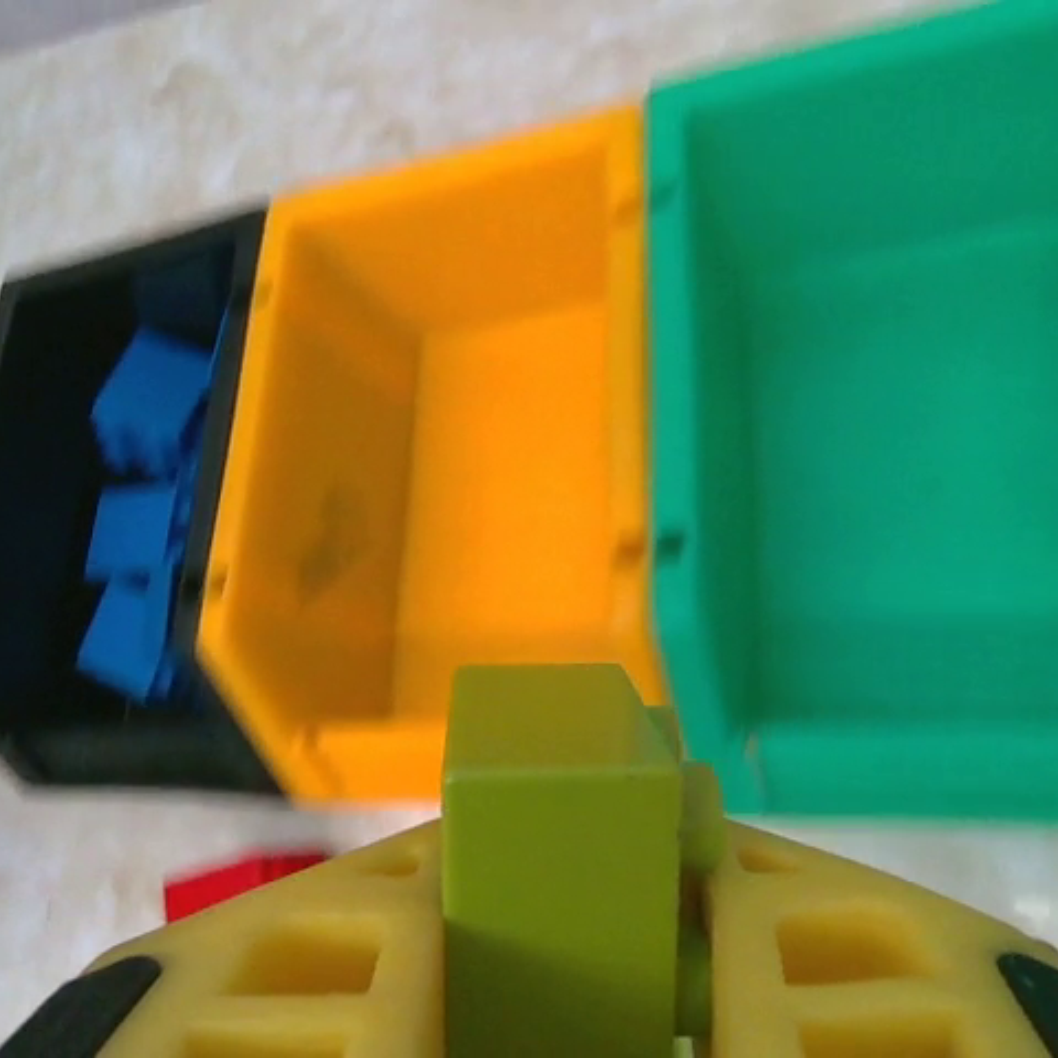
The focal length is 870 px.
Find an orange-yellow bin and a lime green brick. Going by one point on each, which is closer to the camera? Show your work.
Orange-yellow bin: at (435, 662), depth ≈ 28.5 cm
Lime green brick: at (552, 805), depth ≈ 6.6 cm
Comparison: 6.6 < 28.5
Answer: lime green brick
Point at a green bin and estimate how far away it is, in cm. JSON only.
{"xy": [953, 761], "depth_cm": 18.5}
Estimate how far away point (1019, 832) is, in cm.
21.3
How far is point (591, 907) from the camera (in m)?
0.07
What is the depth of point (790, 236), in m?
0.26
